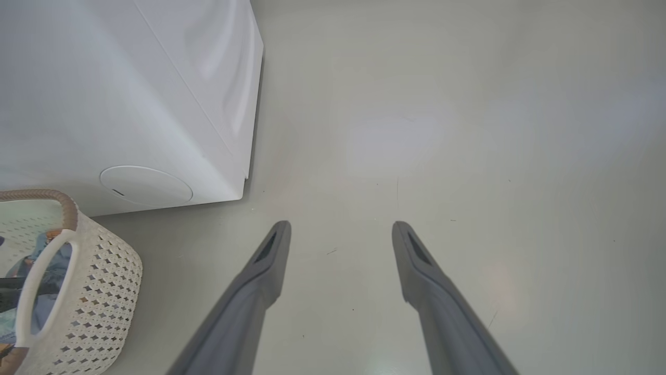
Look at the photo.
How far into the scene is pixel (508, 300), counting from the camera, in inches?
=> 11.3 inches
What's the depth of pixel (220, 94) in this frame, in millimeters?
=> 331 millimeters
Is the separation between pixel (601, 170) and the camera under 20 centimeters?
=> no
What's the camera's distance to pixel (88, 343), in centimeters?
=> 25.6 centimeters
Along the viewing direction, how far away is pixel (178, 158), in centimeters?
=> 28.0 centimeters
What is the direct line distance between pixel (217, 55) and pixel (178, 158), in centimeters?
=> 15.0 centimeters
